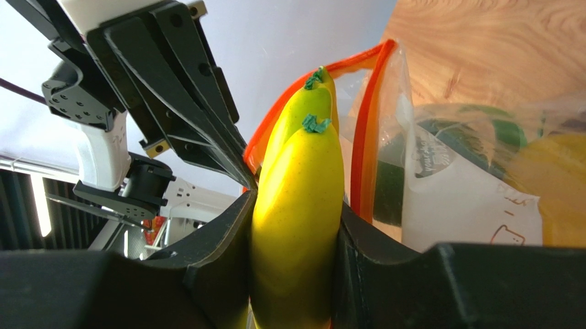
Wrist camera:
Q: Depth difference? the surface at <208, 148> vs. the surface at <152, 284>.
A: Around 16.5 centimeters
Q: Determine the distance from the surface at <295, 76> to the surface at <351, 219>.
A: Around 67.7 centimeters
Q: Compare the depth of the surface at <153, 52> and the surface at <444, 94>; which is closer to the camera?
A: The surface at <153, 52>
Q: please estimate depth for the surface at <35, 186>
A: Around 286.4 centimeters
